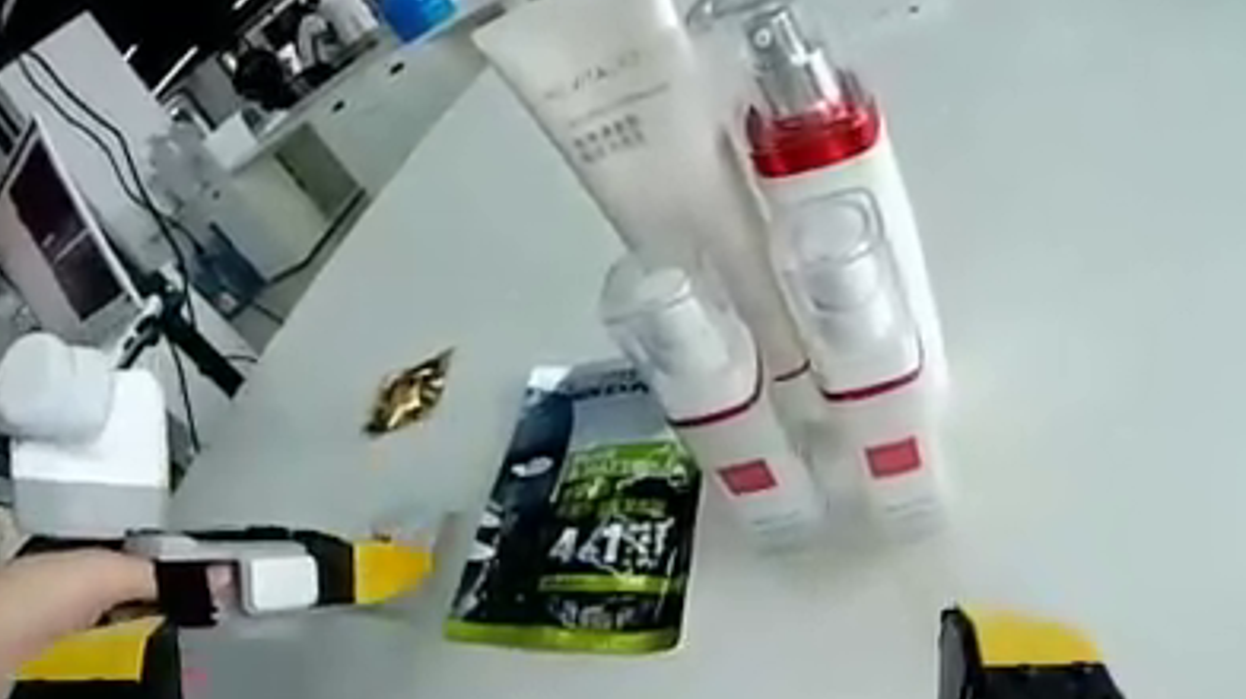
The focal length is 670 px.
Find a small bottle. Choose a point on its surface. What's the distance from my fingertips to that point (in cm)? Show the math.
Where the fingertips would meet: at (611, 601), depth ~ 12.8 cm
Small bottle: at (672, 322), depth ~ 16.1 cm
Forward = object depth - fingertip depth = 16.1 - 12.8 = 3.3 cm
Right of the fingertips ~ 1.7 cm
Down from the fingertips ~ -5.7 cm
Total distance = sqrt(forward**2 + right**2 + down**2) = sqrt(3.3**2 + 1.7**2 + (-5.7)**2) = 6.8 cm
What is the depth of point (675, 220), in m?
0.204
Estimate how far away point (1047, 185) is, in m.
0.258
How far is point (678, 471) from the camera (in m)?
0.270
